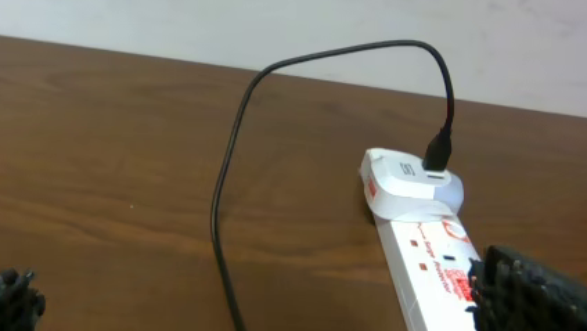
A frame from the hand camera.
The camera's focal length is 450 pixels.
[request] Taking depth into account, what's the distance between pixel (230, 28) and pixel (550, 184)?
A: 40.6 cm
B: 75.2 cm
[reply] A
[request] Which is farther out, pixel (230, 28) or pixel (130, 161)?
A: pixel (230, 28)
B: pixel (130, 161)
[reply] A
[request] Measure how far pixel (290, 306) and pixel (548, 14) are from each other.
A: 24.2 cm
B: 51.8 cm
C: 5.3 cm
D: 11.3 cm
[reply] B
